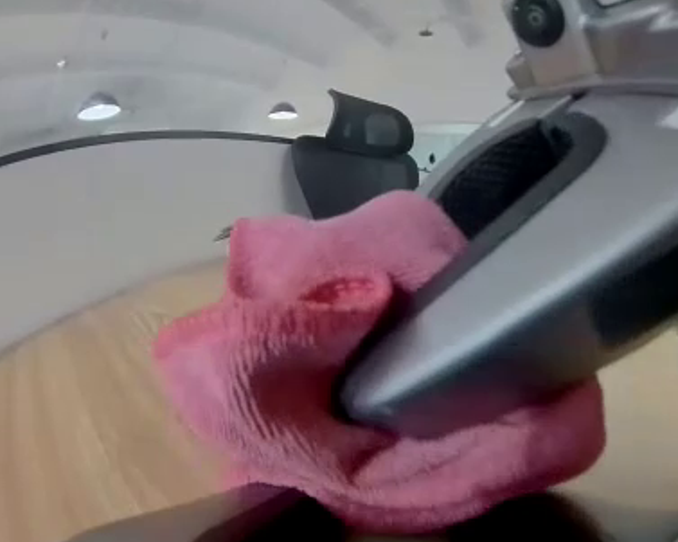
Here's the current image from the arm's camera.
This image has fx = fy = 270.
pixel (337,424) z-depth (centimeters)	5.9
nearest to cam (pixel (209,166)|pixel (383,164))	pixel (209,166)
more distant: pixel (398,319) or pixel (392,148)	pixel (392,148)
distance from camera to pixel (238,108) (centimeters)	531.3
